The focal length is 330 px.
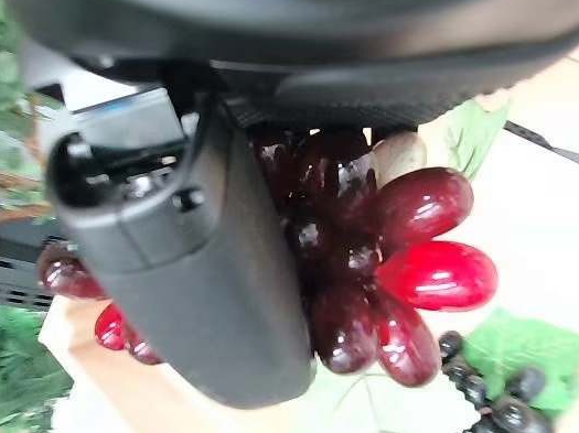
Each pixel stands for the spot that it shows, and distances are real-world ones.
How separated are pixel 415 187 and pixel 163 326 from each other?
69 mm

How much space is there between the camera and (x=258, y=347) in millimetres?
69

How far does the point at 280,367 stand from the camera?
0.08 metres

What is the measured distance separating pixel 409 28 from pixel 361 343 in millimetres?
72

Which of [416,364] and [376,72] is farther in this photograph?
[416,364]

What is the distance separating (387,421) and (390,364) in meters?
0.15

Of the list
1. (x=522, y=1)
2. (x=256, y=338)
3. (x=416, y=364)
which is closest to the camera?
(x=522, y=1)

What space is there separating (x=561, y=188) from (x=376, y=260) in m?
0.20

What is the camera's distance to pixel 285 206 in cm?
9.2

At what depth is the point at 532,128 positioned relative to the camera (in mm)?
216

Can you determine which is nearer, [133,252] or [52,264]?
[133,252]

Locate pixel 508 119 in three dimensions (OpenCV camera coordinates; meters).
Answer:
(0.148, -0.065, 0.224)

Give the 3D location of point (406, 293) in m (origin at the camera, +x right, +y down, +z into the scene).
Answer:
(0.034, 0.022, 0.095)

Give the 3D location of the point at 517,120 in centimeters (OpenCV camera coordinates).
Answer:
(15.1, -6.4, 22.0)

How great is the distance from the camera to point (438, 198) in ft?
0.28

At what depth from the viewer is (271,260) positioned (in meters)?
0.07

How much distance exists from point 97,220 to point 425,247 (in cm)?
8.1

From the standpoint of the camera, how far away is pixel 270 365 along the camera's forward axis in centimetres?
7.4

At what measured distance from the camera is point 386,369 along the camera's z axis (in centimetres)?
9.7

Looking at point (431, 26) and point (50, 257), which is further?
point (50, 257)

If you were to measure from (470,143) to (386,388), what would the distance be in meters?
0.18

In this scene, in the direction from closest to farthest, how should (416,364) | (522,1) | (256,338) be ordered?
1. (522,1)
2. (256,338)
3. (416,364)

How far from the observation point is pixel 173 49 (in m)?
0.05
